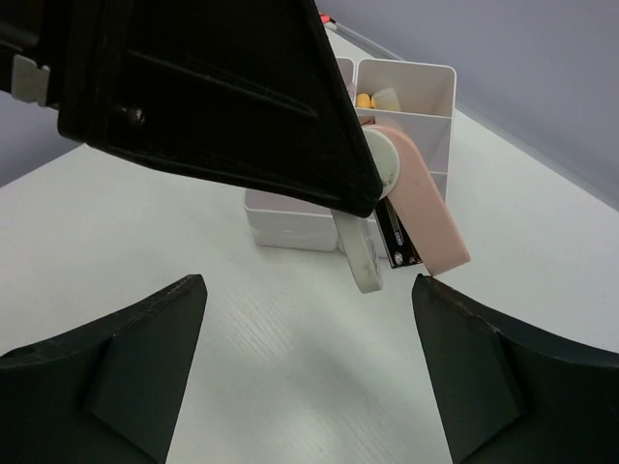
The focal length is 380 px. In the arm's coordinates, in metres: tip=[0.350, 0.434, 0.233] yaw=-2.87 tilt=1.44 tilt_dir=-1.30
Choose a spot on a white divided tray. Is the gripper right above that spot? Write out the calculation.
White divided tray: at (415, 91)
Where the gripper would land: (308, 393)
Offset right in the picture ≈ 0.109 m
Offset up in the picture ≈ 0.270 m
Picture right, in the arm's axes = (cos(yaw), sin(yaw)) = (cos(-2.87), sin(-2.87)) = (-0.963, -0.268)
Picture up, in the arm's axes = (-sin(yaw), cos(yaw)) = (0.268, -0.963)
Move = offset right × picture right + offset up × picture up = 0.109 × (-0.963, -0.268) + 0.270 × (0.268, -0.963) = (-0.033, -0.289) m
New position = tip + move = (0.350, 0.434) + (-0.033, -0.289) = (0.317, 0.145) m
Length of the move = √((-0.033)² + (-0.289)²) = 0.291 m
Lined up (within 0.02 m)? 0.291 ≥ 0.02, so no
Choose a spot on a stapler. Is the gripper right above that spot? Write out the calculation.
Stapler: at (412, 208)
Where the gripper would land: (308, 393)
Offset right in the picture ≈ 0.038 m
Offset up in the picture ≈ 0.015 m
Picture right, in the arm's axes = (cos(yaw), sin(yaw)) = (cos(-2.87), sin(-2.87)) = (-0.963, -0.268)
Picture up, in the arm's axes = (-sin(yaw), cos(yaw)) = (0.268, -0.963)
Move = offset right × picture right + offset up × picture up = 0.038 × (-0.963, -0.268) + 0.015 × (0.268, -0.963) = (-0.033, -0.025) m
New position = tip + move = (0.350, 0.434) + (-0.033, -0.025) = (0.317, 0.409) m
Length of the move = √((-0.033)² + (-0.025)²) = 0.041 m
Lined up (within 0.02 m)? 0.041 ≥ 0.02, so no
